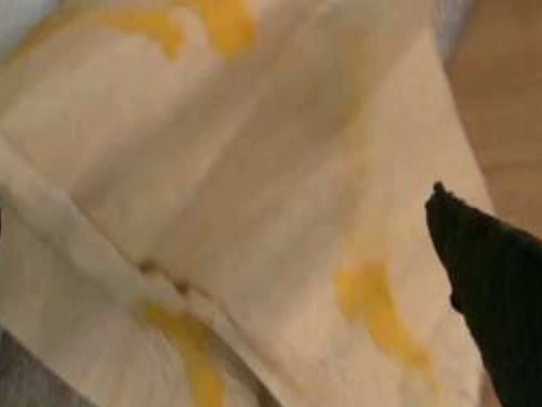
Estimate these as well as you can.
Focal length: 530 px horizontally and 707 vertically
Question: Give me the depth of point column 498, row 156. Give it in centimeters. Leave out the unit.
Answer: 29.1

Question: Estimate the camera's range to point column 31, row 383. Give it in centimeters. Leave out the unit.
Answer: 15.1

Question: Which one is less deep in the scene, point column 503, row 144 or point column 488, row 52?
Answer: point column 503, row 144

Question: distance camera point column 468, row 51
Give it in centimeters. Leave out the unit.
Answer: 36.6

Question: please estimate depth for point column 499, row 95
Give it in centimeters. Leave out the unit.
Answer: 32.3

